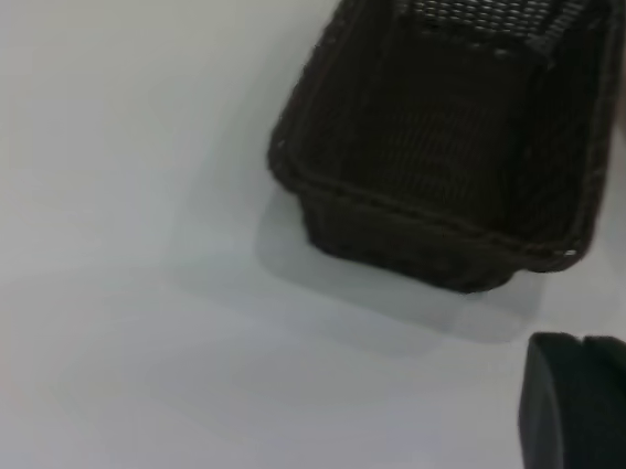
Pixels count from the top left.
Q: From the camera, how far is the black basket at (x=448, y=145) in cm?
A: about 54.4 centimeters
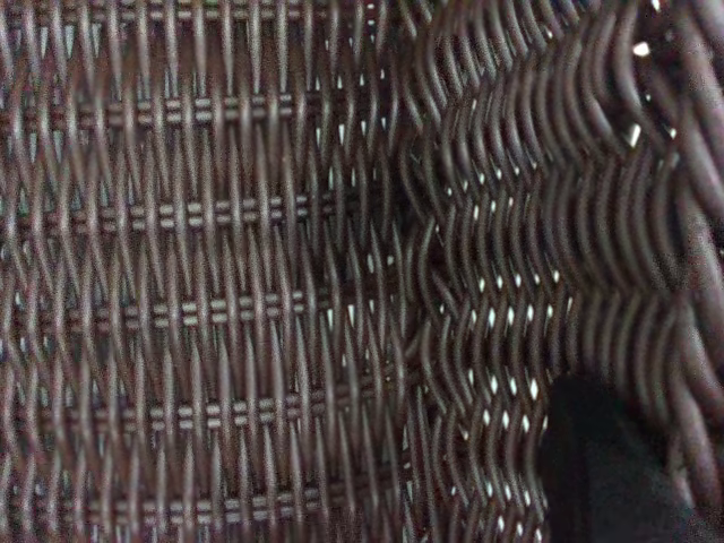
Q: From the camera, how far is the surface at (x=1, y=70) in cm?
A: about 19.5 centimeters
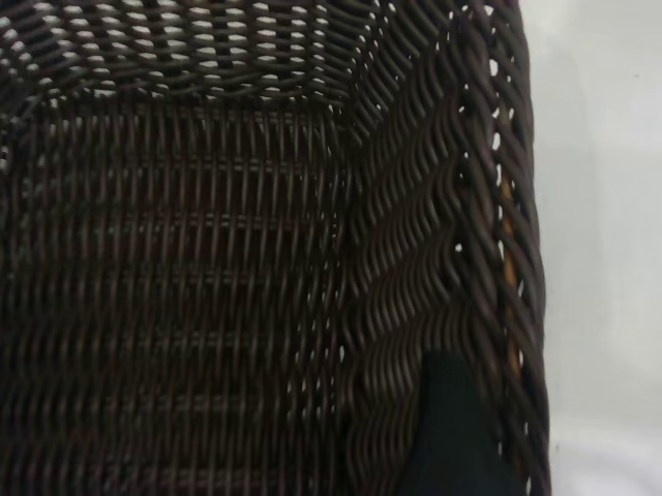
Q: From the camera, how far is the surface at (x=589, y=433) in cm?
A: about 23.1 centimeters
